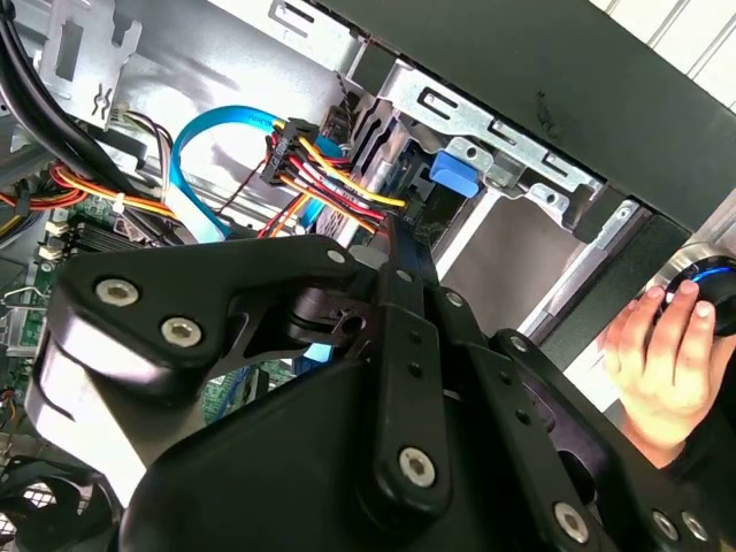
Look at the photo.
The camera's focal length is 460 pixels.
the surface at column 589, row 161 camera depth = 14.3 centimetres
the surface at column 551, row 40 distance from viewpoint = 12.4 centimetres
the surface at column 694, row 309 depth value = 35.2 centimetres
